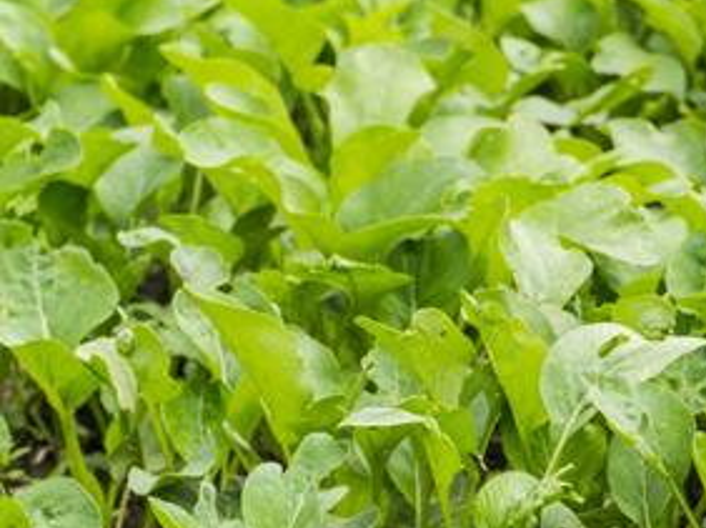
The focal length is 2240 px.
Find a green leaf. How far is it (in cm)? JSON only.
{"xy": [264, 361], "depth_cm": 106.8}
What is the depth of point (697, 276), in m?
1.147
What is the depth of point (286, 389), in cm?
108.0
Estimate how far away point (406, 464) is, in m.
1.105
